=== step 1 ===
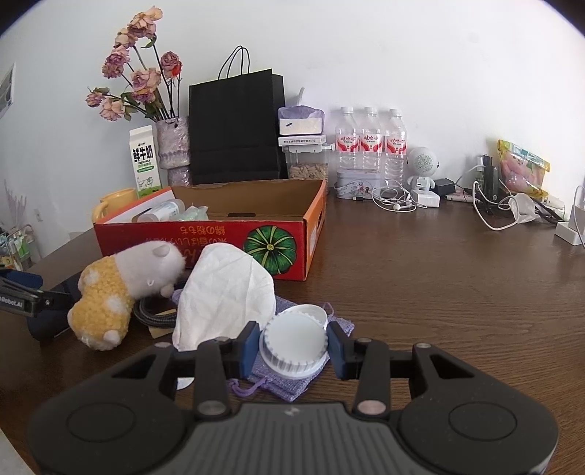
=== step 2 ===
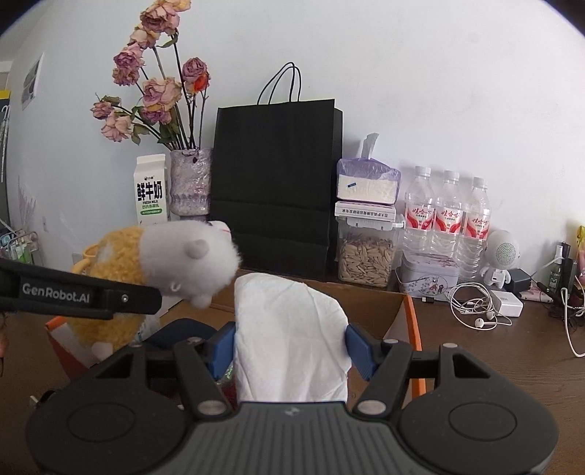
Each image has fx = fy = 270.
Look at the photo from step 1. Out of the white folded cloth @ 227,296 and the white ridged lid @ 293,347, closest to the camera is the white ridged lid.
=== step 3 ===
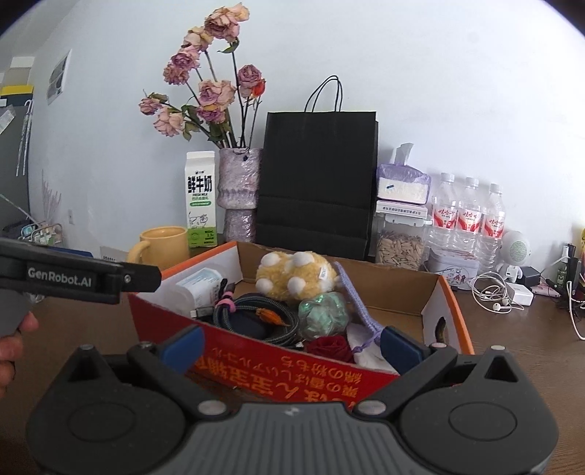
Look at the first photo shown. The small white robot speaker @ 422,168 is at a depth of 0.61 meters.
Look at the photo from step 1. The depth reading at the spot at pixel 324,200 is 0.43 meters.
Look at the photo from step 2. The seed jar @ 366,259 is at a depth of 0.47 meters.
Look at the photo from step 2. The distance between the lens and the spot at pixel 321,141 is 0.43 meters.
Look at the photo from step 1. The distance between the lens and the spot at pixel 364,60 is 0.56 meters.
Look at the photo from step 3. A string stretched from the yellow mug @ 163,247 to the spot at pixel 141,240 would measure 0.05 meters.
